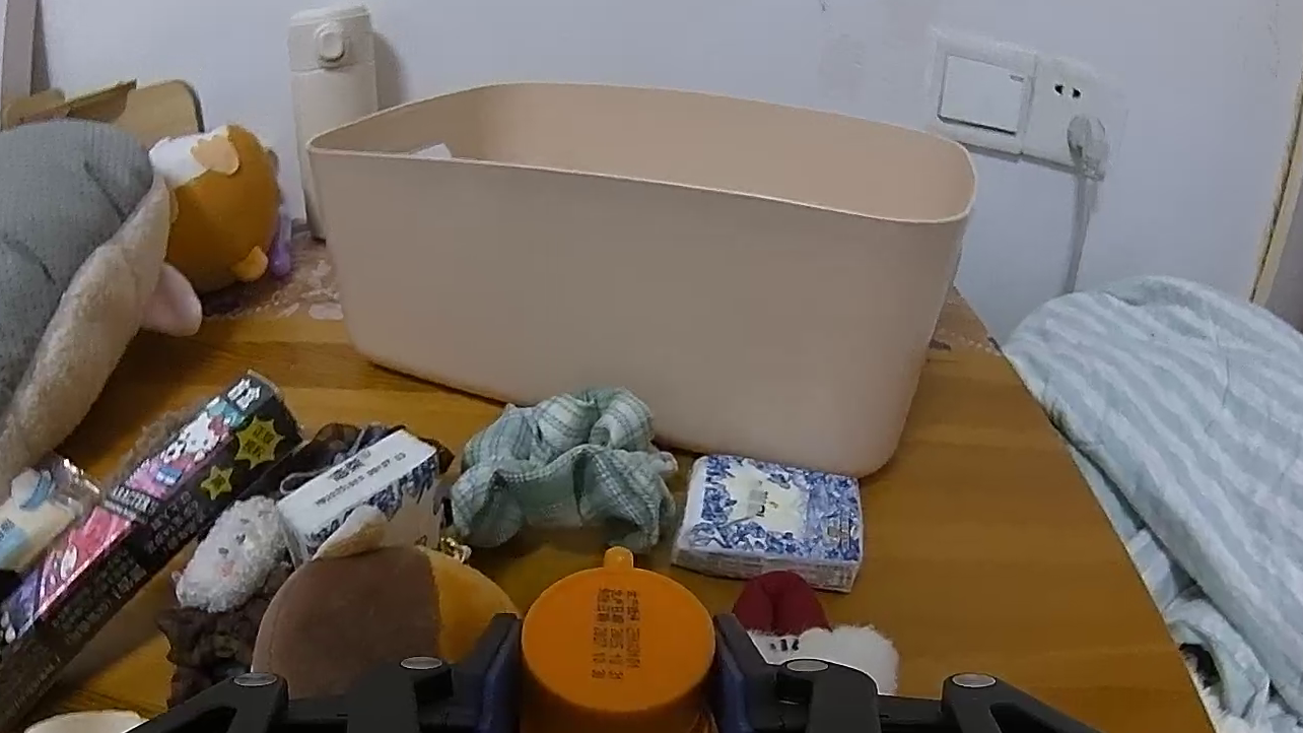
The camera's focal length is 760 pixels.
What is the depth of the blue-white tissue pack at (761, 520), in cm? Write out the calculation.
True span: about 6.5 cm
Endpoints: (683, 510), (863, 535)
Span in the image = sqrt((863 - 683)^2 + (535 - 510)^2) = 182 px
Depth = focal length * true span / span in the image = 760 * 6.5 / 182 = 27.1 cm
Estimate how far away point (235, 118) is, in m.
0.55
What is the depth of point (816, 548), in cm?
25.2
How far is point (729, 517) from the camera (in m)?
0.27
